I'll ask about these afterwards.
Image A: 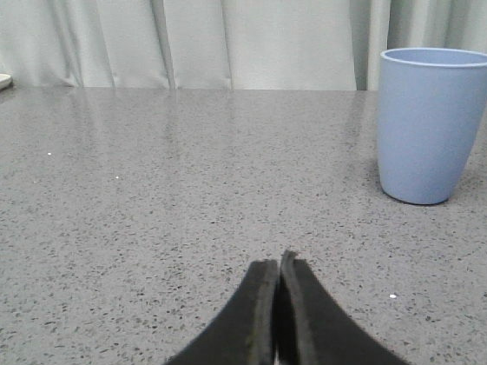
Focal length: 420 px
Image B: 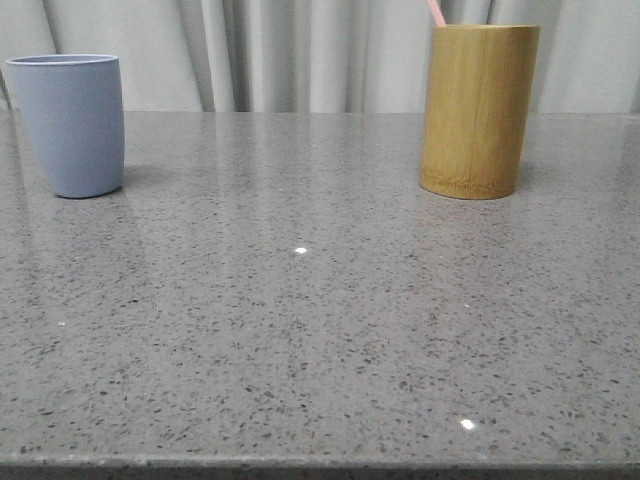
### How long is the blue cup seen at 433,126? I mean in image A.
11.9 cm

